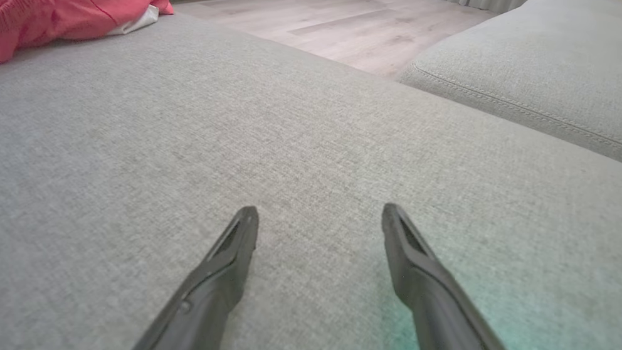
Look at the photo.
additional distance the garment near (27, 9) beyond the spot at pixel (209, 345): 14.9 centimeters
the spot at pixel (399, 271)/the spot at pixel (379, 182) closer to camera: the spot at pixel (399, 271)
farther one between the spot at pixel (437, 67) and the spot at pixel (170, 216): the spot at pixel (437, 67)
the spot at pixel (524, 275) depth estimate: 10.6 centimeters
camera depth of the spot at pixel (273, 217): 11.8 centimeters
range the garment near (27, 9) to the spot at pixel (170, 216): 22.3 centimeters
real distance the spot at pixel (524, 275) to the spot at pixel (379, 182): 6.5 centimeters
